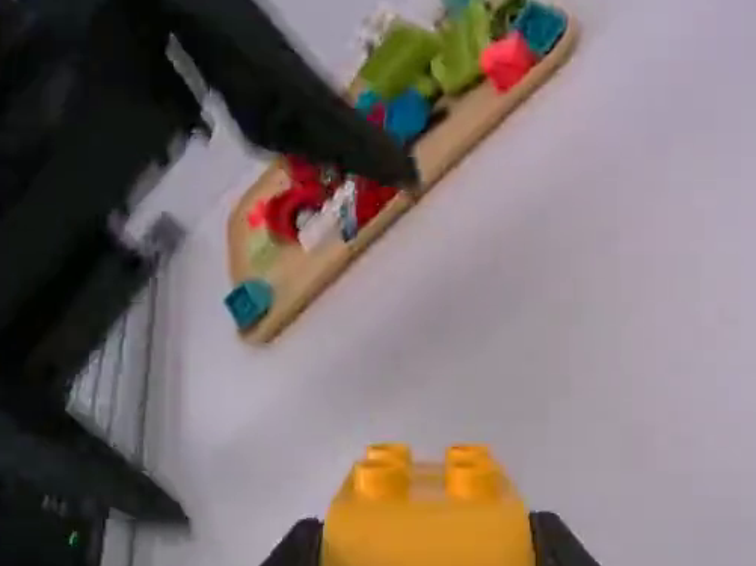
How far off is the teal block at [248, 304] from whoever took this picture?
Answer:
around 19.9 inches
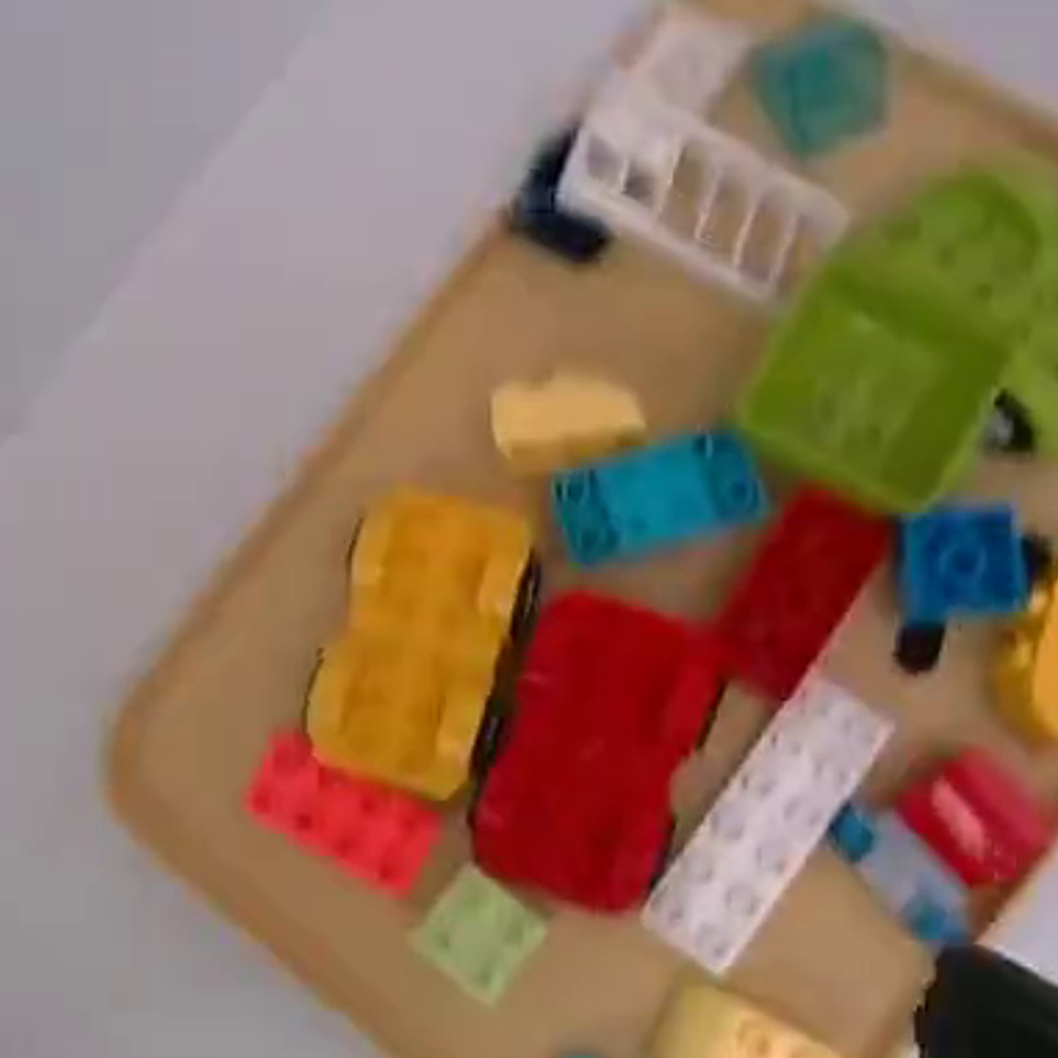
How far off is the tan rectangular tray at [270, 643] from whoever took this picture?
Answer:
around 15.4 inches
